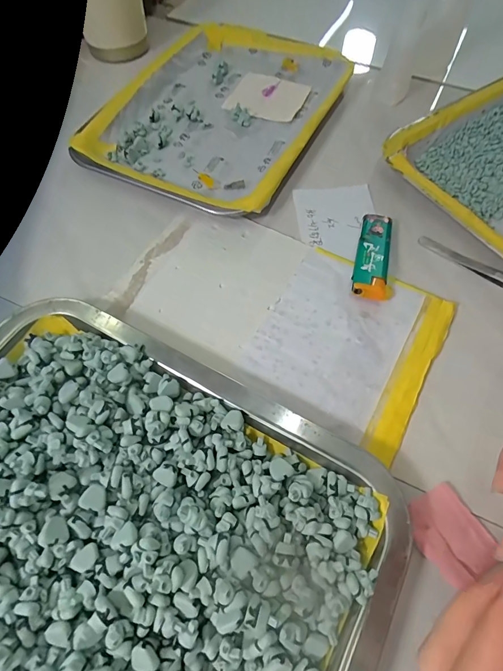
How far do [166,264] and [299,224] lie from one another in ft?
0.360

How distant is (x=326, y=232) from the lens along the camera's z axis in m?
0.303

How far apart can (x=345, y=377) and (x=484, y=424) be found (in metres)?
0.086

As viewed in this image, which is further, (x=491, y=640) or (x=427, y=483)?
(x=427, y=483)

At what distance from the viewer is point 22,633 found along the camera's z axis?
0.163 metres

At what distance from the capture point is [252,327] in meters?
0.258

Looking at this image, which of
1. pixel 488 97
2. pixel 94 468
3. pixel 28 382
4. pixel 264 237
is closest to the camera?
pixel 94 468

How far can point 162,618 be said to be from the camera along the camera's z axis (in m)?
0.167

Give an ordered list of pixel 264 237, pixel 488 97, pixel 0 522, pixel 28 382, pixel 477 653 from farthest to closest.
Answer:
1. pixel 488 97
2. pixel 264 237
3. pixel 28 382
4. pixel 0 522
5. pixel 477 653

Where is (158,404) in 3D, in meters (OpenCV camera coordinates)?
(-0.050, 0.037, 0.210)

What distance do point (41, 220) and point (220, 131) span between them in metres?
0.181

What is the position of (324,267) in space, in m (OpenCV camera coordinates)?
(0.053, -0.050, 0.282)

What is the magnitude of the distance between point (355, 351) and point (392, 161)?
0.561ft

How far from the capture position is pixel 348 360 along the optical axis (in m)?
0.245

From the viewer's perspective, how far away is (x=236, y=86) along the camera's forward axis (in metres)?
0.399

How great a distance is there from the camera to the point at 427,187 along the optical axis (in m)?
0.297

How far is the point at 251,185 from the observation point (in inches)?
12.87

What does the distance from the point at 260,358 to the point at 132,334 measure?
0.266 feet

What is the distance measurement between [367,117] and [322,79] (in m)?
0.065

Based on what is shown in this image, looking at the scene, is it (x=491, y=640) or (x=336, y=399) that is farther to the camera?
(x=336, y=399)

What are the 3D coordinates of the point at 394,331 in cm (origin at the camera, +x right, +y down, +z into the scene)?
(9.6, -0.3, 25.7)

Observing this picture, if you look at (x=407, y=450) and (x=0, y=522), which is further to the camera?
(x=407, y=450)

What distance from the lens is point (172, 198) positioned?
305mm
